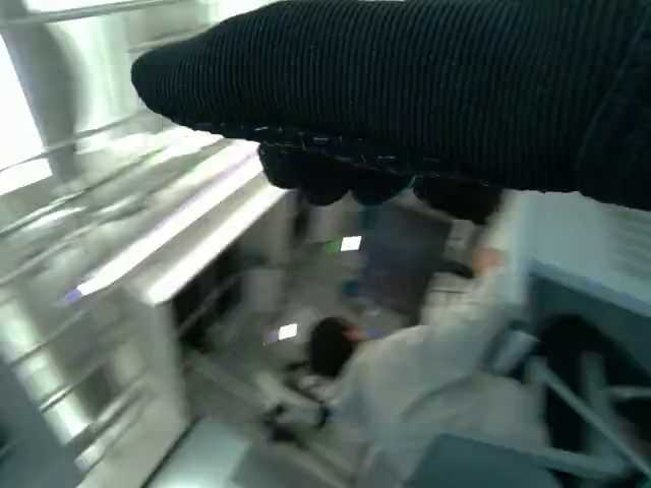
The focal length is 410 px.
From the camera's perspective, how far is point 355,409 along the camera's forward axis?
3.935ft

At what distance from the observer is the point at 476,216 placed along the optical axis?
203.4cm

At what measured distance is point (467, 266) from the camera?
1884 mm
